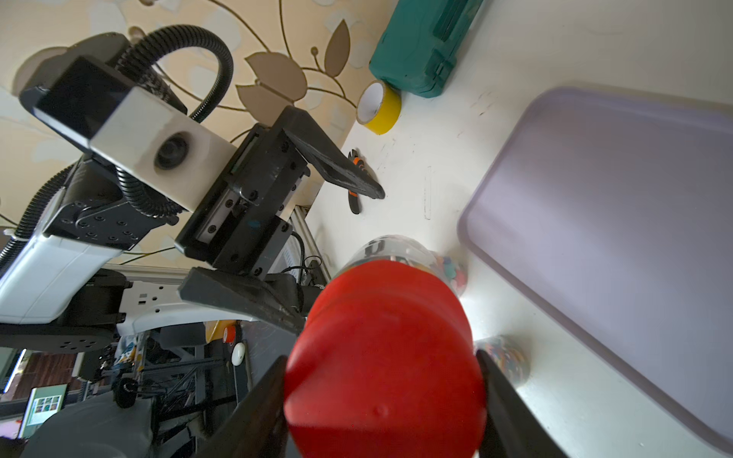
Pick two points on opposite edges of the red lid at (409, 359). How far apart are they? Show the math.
Physical span ≈ 6.2 cm
Edge pixels: (288, 359), (475, 359)
Span in pixels = 475 - 288 = 187 px
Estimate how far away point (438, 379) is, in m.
0.08
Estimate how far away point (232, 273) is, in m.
0.20
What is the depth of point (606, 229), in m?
0.26
